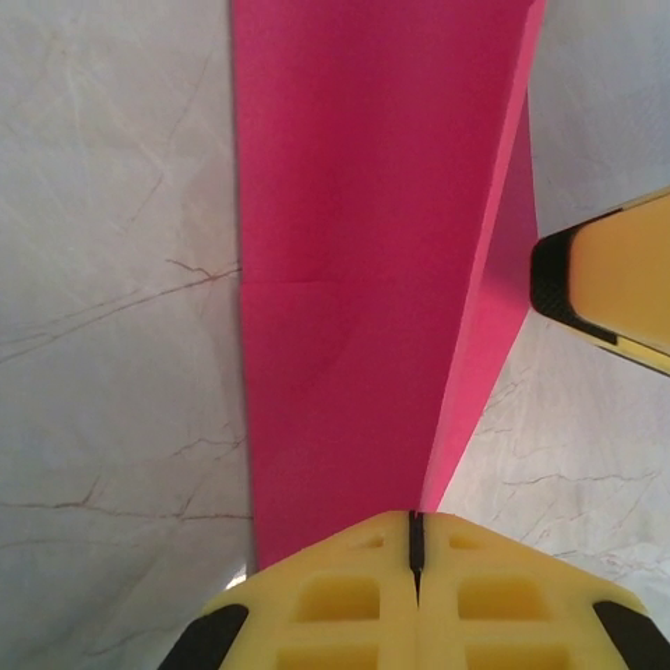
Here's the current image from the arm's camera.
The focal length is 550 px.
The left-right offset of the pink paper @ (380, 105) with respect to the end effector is 0.6 cm to the left.
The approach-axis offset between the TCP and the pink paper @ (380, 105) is 3.4 cm.
